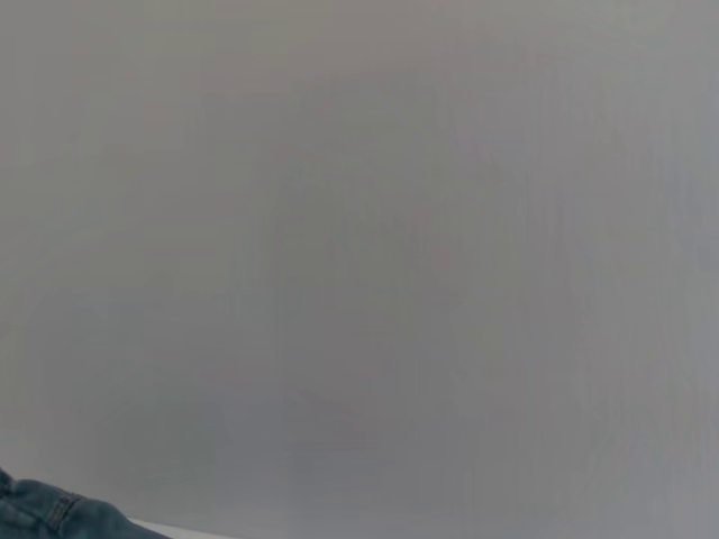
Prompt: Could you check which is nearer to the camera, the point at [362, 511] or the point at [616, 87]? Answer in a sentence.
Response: Of the point at [362, 511] and the point at [616, 87], the lower depth value goes to the point at [616, 87].

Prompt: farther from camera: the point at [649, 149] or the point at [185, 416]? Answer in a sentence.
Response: Between the point at [649, 149] and the point at [185, 416], the greater distance from the camera belongs to the point at [185, 416].

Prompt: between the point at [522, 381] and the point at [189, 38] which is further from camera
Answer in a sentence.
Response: Comparing the point at [189, 38] and the point at [522, 381], the more distant object is the point at [189, 38].

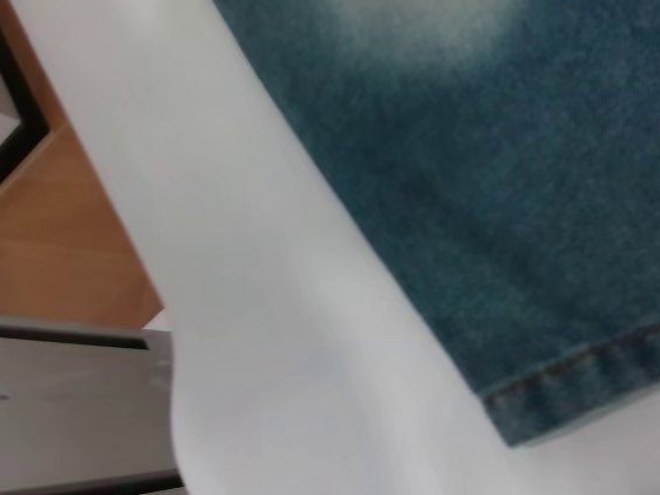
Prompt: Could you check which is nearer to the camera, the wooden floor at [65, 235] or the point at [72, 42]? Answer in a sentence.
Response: Of the wooden floor at [65, 235] and the point at [72, 42], the lower depth value goes to the point at [72, 42].

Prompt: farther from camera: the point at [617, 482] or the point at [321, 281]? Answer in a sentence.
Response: Between the point at [617, 482] and the point at [321, 281], the greater distance from the camera belongs to the point at [321, 281].

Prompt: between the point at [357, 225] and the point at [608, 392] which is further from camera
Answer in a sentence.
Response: Comparing the point at [608, 392] and the point at [357, 225], the more distant object is the point at [357, 225].

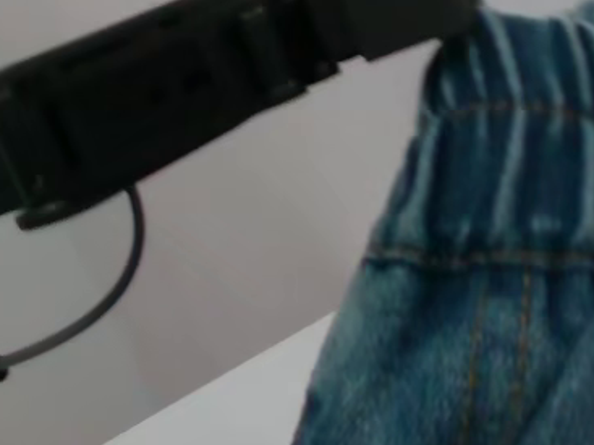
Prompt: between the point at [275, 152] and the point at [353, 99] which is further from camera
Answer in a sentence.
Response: Comparing the point at [353, 99] and the point at [275, 152], the more distant object is the point at [275, 152].

